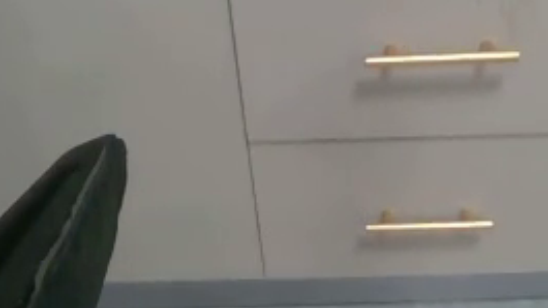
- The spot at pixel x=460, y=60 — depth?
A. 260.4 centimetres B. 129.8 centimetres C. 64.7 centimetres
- C
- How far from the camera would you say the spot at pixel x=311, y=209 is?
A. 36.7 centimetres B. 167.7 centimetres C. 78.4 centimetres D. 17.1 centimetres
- C
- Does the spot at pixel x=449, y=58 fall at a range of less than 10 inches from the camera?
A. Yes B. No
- B
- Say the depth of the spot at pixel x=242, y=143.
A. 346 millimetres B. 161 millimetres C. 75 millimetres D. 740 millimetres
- D
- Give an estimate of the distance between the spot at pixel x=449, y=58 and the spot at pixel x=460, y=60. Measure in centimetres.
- 1.1 centimetres
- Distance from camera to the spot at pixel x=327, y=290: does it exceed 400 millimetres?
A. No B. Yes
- B
